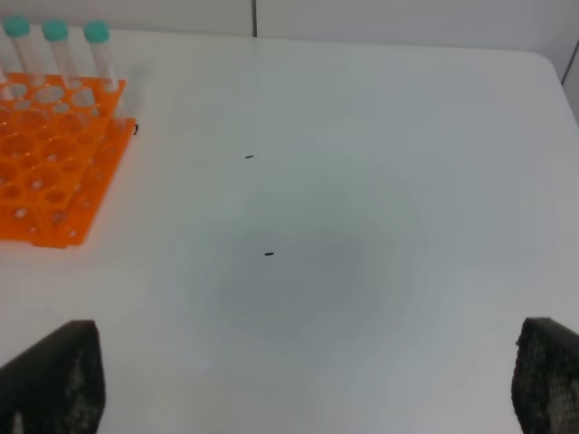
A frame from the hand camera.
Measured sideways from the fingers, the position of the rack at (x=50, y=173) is 20.0 cm left.
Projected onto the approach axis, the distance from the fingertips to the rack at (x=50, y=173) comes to 33.7 cm.
